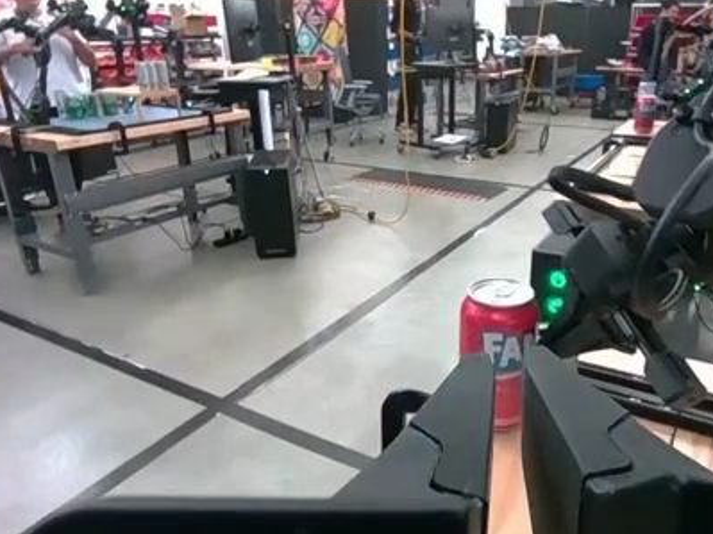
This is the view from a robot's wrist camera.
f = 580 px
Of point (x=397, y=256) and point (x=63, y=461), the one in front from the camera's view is point (x=63, y=461).
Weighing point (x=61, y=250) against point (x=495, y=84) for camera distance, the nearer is point (x=61, y=250).
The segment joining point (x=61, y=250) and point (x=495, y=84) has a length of 13.3 ft.
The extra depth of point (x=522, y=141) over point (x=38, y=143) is 9.8 ft.
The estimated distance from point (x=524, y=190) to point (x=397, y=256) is 5.6 ft.
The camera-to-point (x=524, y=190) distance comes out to 15.6 ft.
